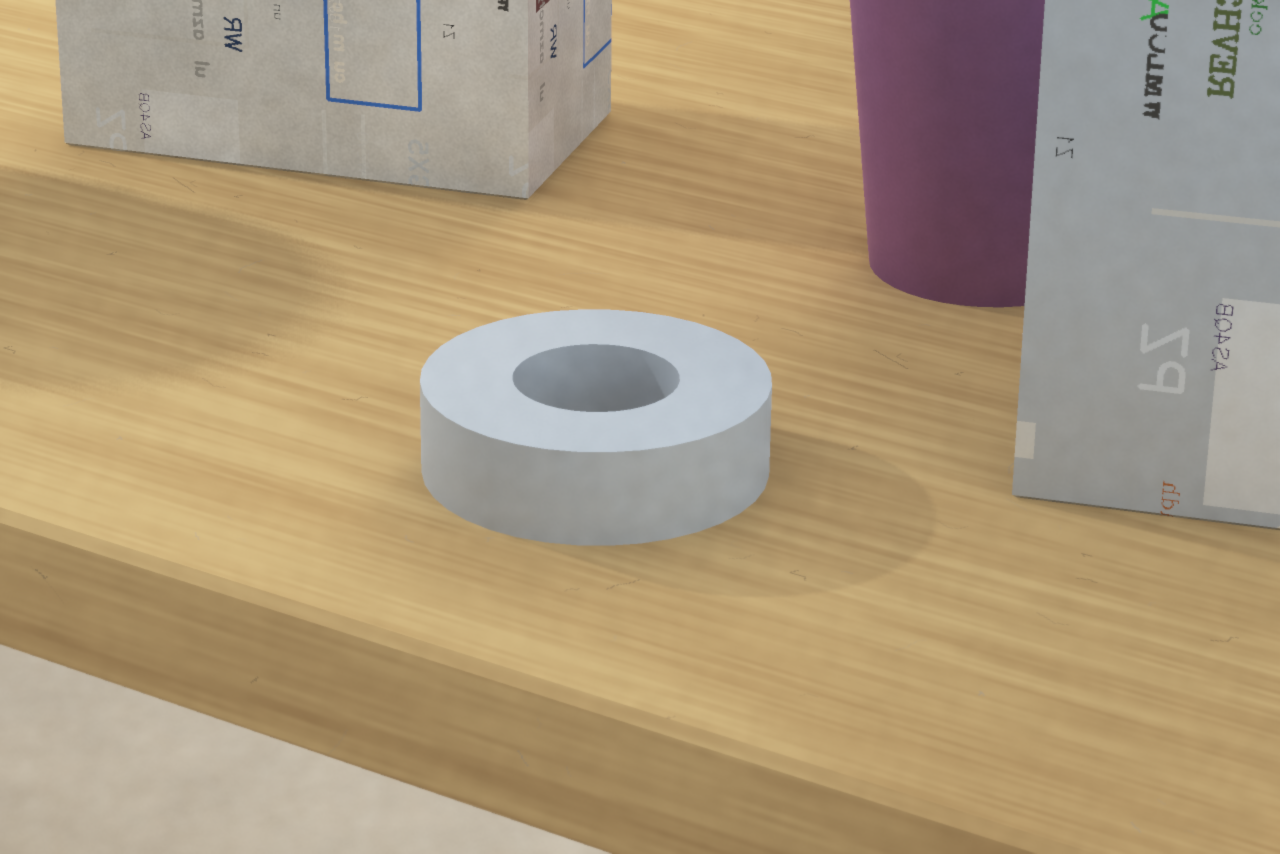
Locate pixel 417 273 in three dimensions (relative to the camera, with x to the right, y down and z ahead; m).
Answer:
(-0.049, -0.034, 0.719)

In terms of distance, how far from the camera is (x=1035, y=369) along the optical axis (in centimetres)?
60.7

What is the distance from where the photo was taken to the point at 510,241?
0.74 meters

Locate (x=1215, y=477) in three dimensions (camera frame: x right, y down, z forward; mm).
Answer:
(107, 9, 607)

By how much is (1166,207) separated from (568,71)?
0.735 feet

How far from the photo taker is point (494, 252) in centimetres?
73.1

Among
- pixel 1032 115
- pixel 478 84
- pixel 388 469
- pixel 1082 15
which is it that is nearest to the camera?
pixel 1082 15

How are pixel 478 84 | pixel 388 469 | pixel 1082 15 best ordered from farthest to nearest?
pixel 478 84 → pixel 388 469 → pixel 1082 15

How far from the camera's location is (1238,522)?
23.99 inches

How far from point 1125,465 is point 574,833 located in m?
0.13

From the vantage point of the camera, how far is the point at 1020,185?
69.0 centimetres

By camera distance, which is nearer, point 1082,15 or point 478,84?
point 1082,15

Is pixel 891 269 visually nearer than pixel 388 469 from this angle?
No

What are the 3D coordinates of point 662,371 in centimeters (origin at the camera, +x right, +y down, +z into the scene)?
(0.4, -1.1, 63.2)

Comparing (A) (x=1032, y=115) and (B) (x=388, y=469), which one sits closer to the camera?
(B) (x=388, y=469)

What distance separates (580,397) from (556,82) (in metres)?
0.15

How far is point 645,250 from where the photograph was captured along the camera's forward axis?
73.3 cm

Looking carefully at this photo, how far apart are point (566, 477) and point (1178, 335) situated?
0.378 feet

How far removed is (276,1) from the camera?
75.8 centimetres

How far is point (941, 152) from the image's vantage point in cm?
68.9

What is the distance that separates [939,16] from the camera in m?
0.67

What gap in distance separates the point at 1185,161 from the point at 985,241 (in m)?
0.12

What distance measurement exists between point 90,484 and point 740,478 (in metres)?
0.12
